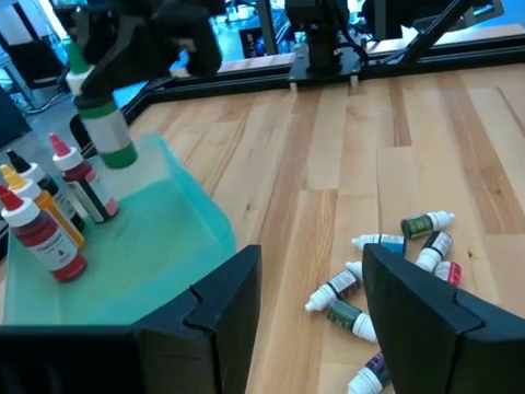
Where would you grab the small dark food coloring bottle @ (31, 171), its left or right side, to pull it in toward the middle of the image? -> right
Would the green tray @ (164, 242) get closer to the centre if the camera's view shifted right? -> no
